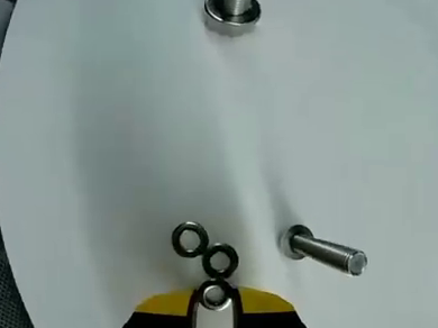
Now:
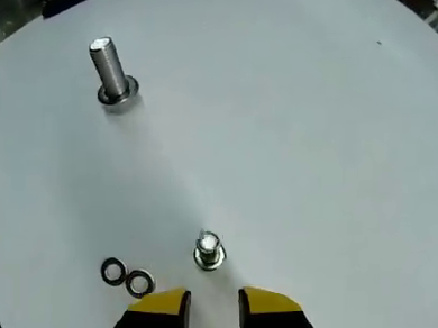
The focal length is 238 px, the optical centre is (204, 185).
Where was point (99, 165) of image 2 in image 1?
[189, 96]
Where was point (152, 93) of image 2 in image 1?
[268, 27]
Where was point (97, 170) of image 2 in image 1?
[185, 101]
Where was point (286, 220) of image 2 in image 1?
[374, 228]
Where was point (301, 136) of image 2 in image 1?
[405, 143]
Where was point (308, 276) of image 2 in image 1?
[370, 287]
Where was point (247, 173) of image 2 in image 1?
[357, 165]
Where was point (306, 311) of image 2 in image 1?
[356, 318]
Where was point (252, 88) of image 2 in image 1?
[373, 68]
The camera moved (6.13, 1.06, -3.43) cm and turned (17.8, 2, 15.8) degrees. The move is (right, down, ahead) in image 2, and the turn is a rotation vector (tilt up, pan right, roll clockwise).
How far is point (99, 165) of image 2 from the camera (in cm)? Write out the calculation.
Match in image 1: (189, 96)
Lens distortion: too large to triangulate
Depth by eye: about 17.4 cm
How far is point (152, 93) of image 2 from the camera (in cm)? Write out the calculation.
Match in image 1: (268, 27)
Lens distortion: too large to triangulate
Depth by eye: about 20.2 cm
